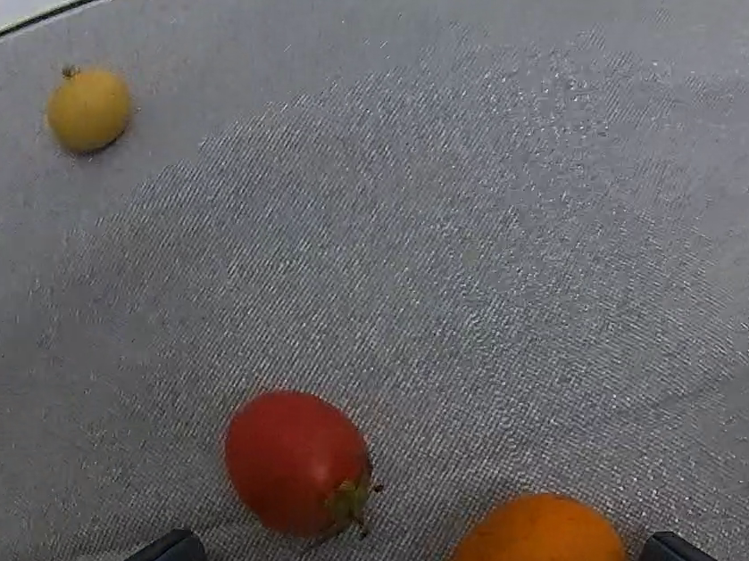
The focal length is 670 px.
> Between the claim that the red tomato near (295, 463) is further left than the small yellow fruit near (87, 107) and the claim that the small yellow fruit near (87, 107) is further left than the red tomato near (295, 463), which is mistaken, the second claim or the first claim?
The first claim
> If the red tomato near (295, 463) shifted slightly left in the frame, would the horizontal distance between the red tomato near (295, 463) and the small yellow fruit near (87, 107) shrink?
Yes
